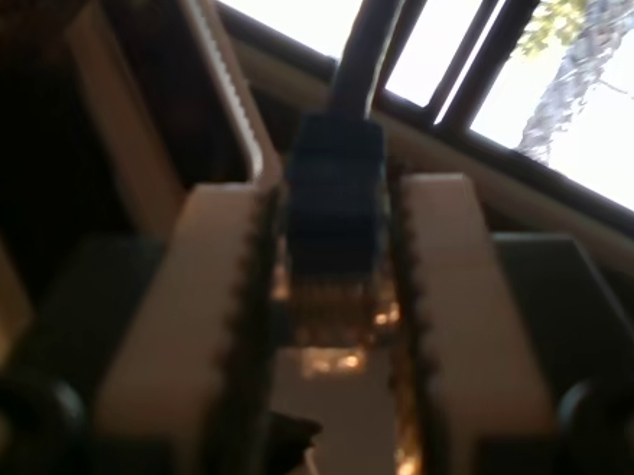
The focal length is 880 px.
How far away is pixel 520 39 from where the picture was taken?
2635 millimetres

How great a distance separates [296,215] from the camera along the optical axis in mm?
108

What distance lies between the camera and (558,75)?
2.684 metres

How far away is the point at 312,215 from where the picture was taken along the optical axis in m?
0.107

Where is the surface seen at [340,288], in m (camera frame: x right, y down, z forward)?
(0.003, 0.006, 0.104)

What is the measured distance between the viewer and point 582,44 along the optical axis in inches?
105.10

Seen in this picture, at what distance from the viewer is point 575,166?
275.4cm

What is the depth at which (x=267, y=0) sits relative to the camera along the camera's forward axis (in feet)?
9.020

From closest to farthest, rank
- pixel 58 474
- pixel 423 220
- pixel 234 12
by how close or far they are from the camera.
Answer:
pixel 58 474, pixel 423 220, pixel 234 12

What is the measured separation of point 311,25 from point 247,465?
2.764 meters

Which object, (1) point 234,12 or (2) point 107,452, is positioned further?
(1) point 234,12

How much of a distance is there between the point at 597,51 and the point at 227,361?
2804 millimetres

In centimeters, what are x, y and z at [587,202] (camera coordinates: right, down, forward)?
(84.9, -10.9, 274.5)

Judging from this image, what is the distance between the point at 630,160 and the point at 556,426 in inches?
112.94

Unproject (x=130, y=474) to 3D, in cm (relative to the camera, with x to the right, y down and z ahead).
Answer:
(-1.4, 1.7, 6.6)

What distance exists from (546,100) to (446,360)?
108.18 inches

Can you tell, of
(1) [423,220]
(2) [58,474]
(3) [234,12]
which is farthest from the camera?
(3) [234,12]

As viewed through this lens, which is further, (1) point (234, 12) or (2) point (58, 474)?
(1) point (234, 12)

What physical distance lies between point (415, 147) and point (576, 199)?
0.564 m

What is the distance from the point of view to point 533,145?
273.1 centimetres

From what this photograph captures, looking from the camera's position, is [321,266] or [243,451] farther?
[321,266]

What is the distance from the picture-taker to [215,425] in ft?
0.237
